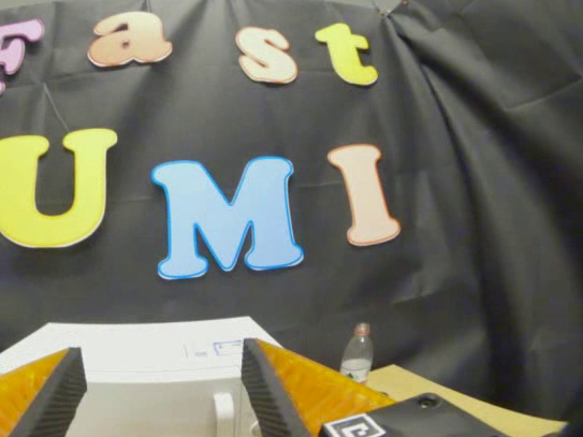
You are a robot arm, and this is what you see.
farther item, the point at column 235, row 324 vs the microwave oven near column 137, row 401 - the point at column 235, row 324
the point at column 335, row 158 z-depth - 971 mm
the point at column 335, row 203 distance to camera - 932 mm
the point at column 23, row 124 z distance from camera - 662 mm
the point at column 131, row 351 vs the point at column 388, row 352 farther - the point at column 388, row 352
